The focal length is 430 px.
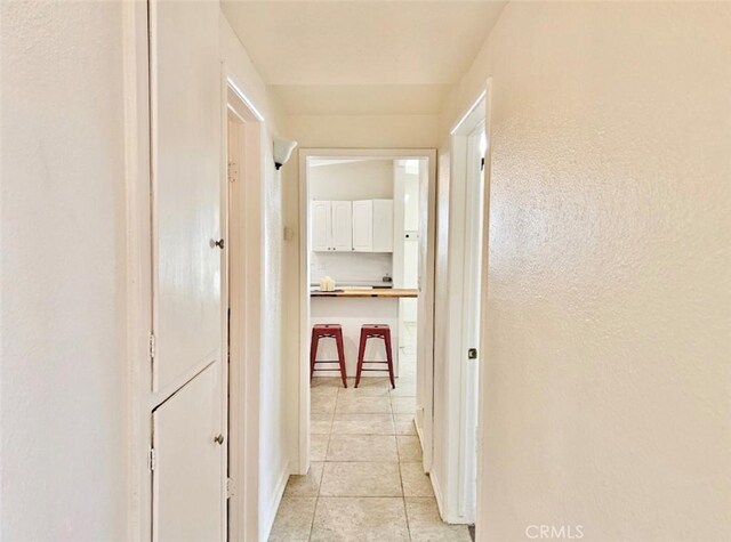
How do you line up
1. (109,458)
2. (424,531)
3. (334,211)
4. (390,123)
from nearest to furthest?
(109,458)
(424,531)
(390,123)
(334,211)

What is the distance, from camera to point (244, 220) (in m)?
2.03

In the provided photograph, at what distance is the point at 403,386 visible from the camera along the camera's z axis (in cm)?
460

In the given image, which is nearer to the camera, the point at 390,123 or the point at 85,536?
the point at 85,536

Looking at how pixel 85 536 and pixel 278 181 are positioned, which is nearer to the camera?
pixel 85 536

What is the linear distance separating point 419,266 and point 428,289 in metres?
0.44

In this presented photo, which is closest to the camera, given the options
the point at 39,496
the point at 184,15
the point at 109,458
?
the point at 39,496

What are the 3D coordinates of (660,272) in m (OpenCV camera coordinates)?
(0.44, 0.00, 0.63)

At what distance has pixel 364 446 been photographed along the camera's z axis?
10.5 feet

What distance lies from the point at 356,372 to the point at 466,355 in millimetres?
2424

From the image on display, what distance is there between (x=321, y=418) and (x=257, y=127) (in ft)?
8.50

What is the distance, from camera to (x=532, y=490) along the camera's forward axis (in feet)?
3.67

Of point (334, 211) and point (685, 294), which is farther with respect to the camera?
point (334, 211)

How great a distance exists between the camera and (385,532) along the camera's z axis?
229 cm

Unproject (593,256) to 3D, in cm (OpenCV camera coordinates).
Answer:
(44, -3, 82)

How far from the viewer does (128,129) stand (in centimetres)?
84

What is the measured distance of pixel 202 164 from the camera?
1211 millimetres

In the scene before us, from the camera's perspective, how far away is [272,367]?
2.38 m

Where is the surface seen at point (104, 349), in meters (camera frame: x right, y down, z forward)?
(-0.47, 0.14, 0.78)

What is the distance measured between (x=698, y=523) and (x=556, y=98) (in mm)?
841

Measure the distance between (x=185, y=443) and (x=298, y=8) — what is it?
1.36 meters

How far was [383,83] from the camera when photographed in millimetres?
2076

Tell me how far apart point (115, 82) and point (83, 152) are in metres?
0.18
